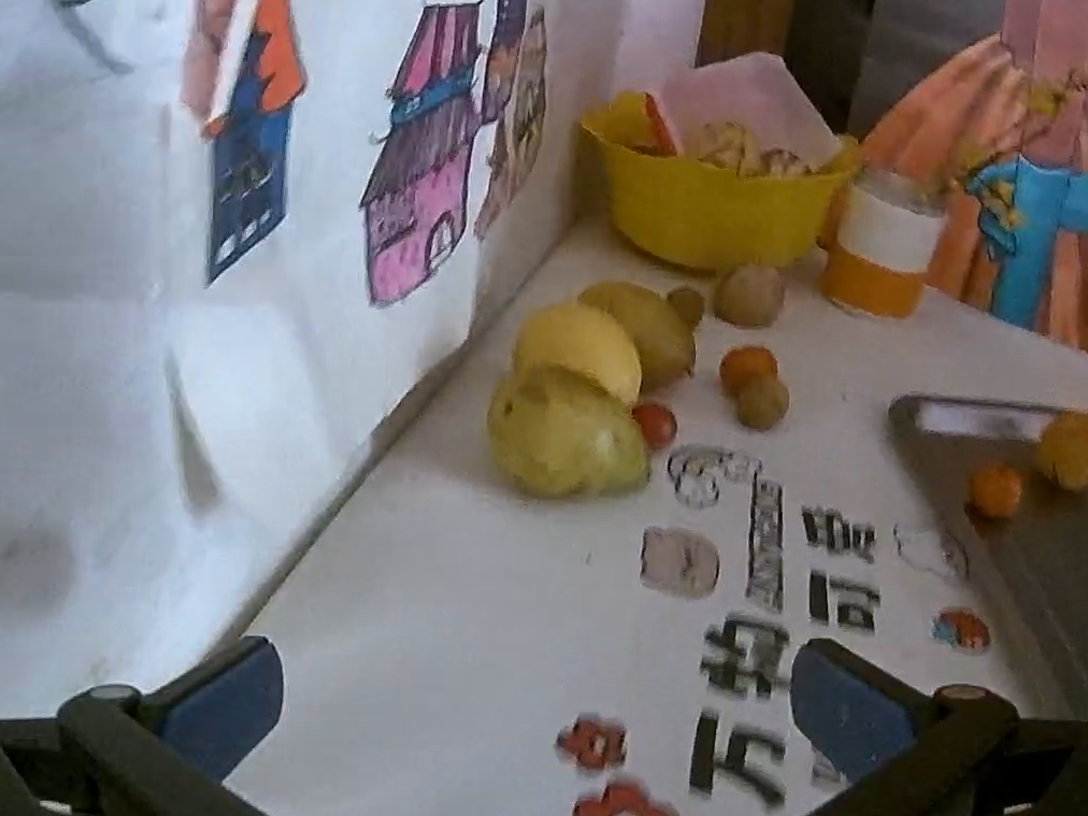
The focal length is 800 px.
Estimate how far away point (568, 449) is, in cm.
30.9
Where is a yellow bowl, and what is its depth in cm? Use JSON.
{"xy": [688, 212], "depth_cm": 52.4}
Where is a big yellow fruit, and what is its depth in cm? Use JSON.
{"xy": [581, 339], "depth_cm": 35.6}
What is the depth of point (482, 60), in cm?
28.2
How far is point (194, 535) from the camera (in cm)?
21.4
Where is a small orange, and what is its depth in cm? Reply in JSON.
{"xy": [742, 362], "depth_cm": 41.7}
